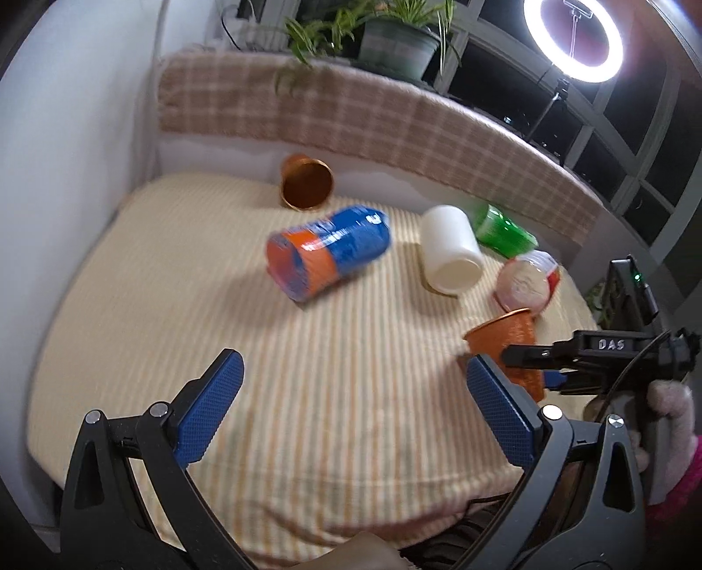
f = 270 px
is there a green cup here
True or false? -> true
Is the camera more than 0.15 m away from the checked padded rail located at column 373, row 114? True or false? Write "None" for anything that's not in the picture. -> true
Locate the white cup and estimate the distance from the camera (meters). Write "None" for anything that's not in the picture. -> column 449, row 250, 0.274 m
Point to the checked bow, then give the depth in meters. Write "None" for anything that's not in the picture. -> None
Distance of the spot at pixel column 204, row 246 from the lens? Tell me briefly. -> Depth: 0.263 m.
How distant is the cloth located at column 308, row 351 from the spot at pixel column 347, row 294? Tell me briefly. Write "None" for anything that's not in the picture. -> Roughly 0.079 m.
